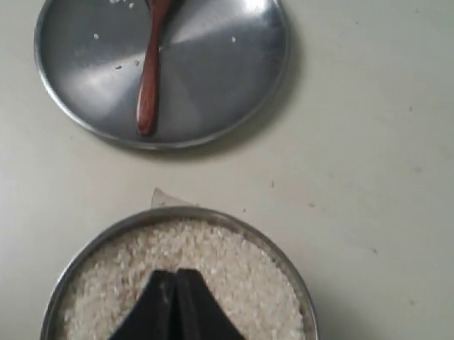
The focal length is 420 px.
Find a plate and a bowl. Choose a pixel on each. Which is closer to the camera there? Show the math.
Plate: pixel (225, 47), depth ≈ 34.0 cm
Bowl: pixel (152, 217), depth ≈ 23.4 cm
Compare the depths: 23.4 < 34.0
Closer: bowl
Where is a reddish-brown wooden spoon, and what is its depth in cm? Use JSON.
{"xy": [149, 94], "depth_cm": 31.1}
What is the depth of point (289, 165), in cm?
31.0
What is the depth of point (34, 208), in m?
0.299
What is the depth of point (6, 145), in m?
0.317
